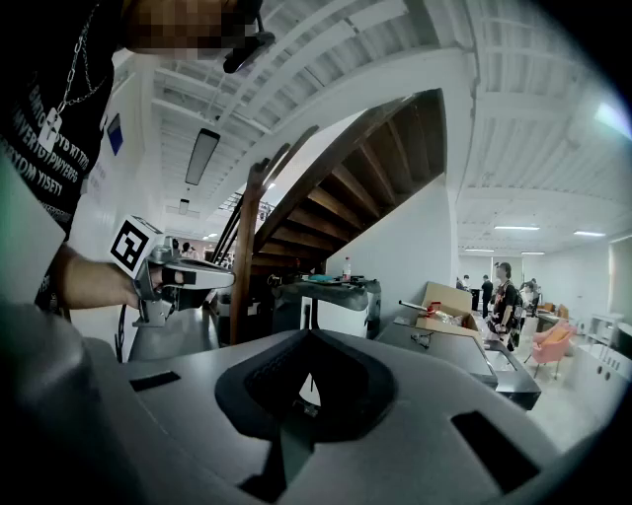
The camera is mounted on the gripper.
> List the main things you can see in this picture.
staircase, cardboard box, bottle, pink chair, people, tables, ceiling lights, hand-held gripper with a black-and-white marker
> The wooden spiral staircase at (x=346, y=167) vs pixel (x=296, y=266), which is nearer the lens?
the wooden spiral staircase at (x=346, y=167)
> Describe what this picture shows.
A wide-angle view of a white-walled indoor workspace with a wooden staircase, a person in a black printed shirt holding a device with a square marker on the left, and people near tables and a pink chair on the right.
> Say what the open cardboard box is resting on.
a grey table
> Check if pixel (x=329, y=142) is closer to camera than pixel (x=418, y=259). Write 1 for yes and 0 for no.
1
